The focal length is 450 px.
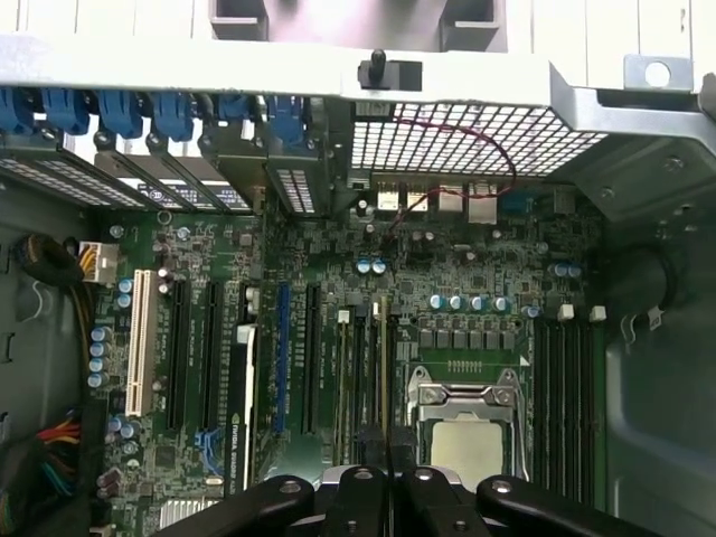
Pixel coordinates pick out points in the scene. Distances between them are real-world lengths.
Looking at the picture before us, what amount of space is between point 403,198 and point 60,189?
18.8cm

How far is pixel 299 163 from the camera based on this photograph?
17.9cm

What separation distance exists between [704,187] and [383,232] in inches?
6.38

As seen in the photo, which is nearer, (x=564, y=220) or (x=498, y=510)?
(x=498, y=510)

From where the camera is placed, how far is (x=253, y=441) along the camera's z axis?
0.201m

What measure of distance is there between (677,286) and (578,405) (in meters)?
0.095

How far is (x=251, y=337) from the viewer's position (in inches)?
8.17

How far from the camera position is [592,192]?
23.5cm

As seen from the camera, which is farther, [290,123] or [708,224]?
[708,224]

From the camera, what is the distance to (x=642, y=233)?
24.6 centimetres

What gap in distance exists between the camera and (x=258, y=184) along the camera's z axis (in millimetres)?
207

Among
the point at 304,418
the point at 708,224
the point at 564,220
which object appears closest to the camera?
the point at 708,224

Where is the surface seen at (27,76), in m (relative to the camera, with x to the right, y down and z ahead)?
(-0.097, -0.058, 0.129)

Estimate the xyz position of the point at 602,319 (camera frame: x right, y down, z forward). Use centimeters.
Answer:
(15.0, 2.7, 26.9)

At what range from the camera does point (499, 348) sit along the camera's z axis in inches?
10.98

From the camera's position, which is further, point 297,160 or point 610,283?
point 610,283

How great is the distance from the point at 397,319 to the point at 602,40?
0.256m

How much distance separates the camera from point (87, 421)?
0.814ft

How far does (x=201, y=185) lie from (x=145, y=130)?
5.0cm

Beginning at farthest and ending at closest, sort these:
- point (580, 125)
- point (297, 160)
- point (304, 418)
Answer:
point (304, 418)
point (297, 160)
point (580, 125)

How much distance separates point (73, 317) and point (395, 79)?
237 mm

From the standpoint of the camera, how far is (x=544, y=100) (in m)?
0.135

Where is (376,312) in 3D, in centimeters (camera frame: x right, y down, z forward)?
(1.2, 2.2, 26.0)
